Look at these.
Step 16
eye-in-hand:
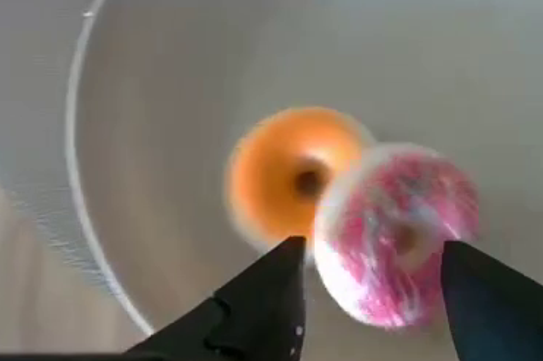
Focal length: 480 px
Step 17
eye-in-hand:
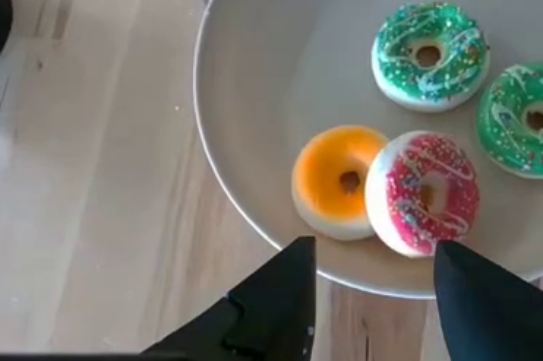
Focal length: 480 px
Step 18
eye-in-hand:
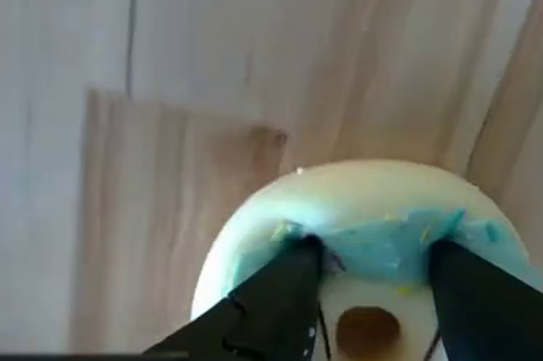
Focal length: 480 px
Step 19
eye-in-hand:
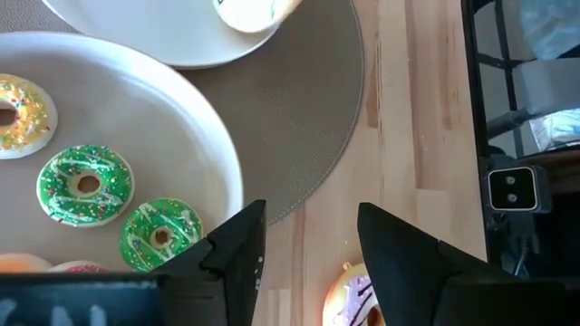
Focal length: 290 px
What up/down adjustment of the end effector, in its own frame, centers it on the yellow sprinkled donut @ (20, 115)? up: 1.0 in
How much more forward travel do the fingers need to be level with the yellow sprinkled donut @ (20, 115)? 2.6 in
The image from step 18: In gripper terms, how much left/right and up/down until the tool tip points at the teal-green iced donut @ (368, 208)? left: 0.2 in and up: 0.7 in
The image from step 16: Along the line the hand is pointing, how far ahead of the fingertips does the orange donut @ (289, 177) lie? 1.4 in
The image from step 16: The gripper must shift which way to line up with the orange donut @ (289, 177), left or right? left
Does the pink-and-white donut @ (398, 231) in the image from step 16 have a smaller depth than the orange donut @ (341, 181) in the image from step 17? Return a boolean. true
